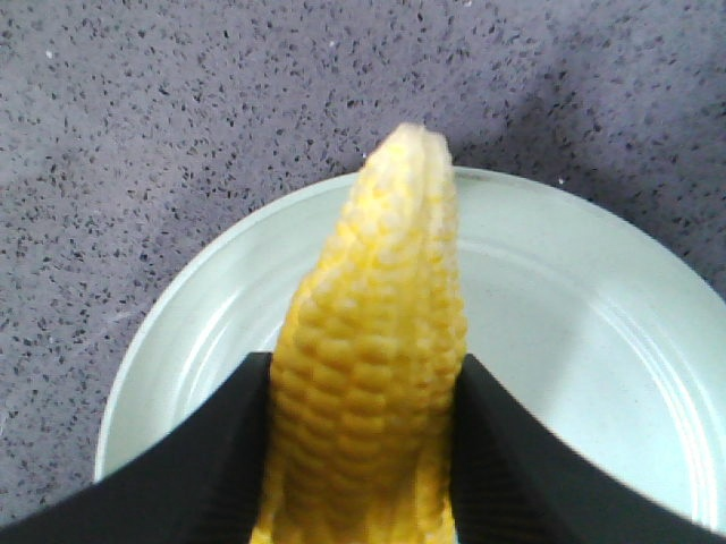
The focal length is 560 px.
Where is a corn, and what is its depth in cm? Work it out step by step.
Position in the image: (371, 348)
Edge pixels: (282, 330), (464, 342)
Apparent size = sqrt((464 - 282)^2 + (342 - 330)^2) = 182 px
Real size ≈ 3.5 cm
Depth = focal length * real size / apparent size = 560 * 3.5 / 182 = 10.8 cm
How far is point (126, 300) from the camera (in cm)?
19.9
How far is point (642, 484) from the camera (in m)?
0.162
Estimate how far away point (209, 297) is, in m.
0.174
